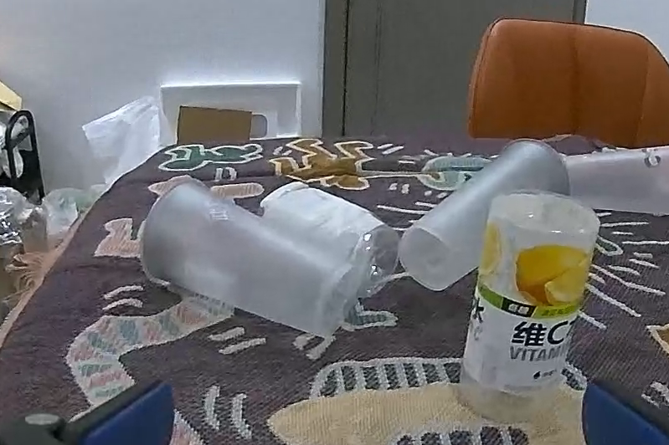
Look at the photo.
So how long's the lemon-print can at (537, 236)?
A. 0.9 inches
B. 4.5 inches
C. 1.5 inches
D. 2.6 inches
B.
In this image, is the lemon-print can at (537, 236) narrower than 5 inches?
A. No
B. Yes
B.
What is the distance between the patterned cloth at (342, 443) and the lemon-print can at (537, 236), measured point to point?
A. 13.4 inches
B. 29.6 inches
C. 6.1 inches
C.
